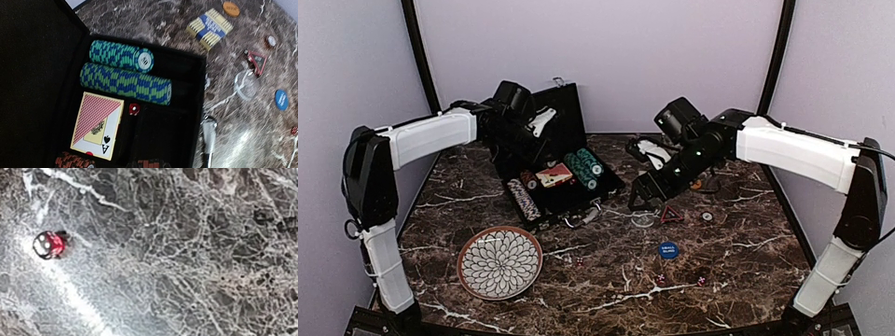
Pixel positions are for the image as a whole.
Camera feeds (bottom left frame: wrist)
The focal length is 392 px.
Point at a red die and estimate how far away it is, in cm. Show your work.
Position in the image: (50, 244)
Endpoints: (50, 230), (51, 258)
Size in pixels = √((51 − 50)² + (258 − 230)²) = 28 px
Actual size ≈ 1.9 cm
Distance from the camera = focal length × actual size / size in pixels = 392 × 1.9 / 28 = 26.6 cm
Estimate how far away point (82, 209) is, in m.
0.276
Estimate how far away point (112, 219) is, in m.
0.269
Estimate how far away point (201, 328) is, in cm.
25.0
